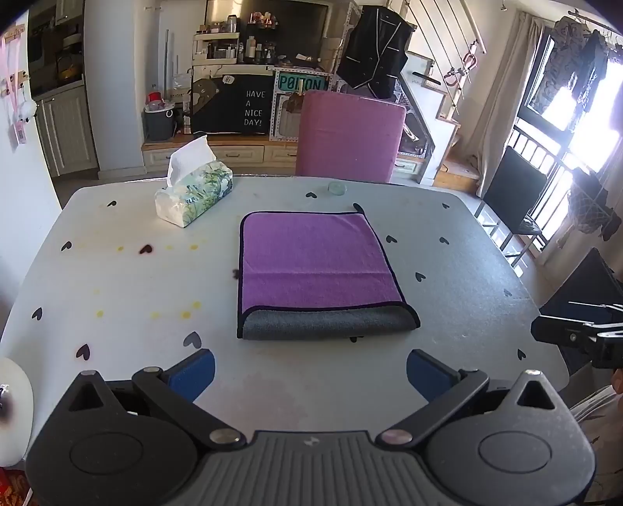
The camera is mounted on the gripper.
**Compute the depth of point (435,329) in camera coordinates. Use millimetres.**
approx. 484 mm

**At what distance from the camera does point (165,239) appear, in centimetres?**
approx. 52.1 cm

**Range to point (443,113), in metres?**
approx. 1.947 m

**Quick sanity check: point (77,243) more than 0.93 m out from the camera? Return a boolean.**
false

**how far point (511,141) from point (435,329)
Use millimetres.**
approx. 3016 mm

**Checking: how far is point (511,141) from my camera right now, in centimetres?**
approx. 223.3 cm

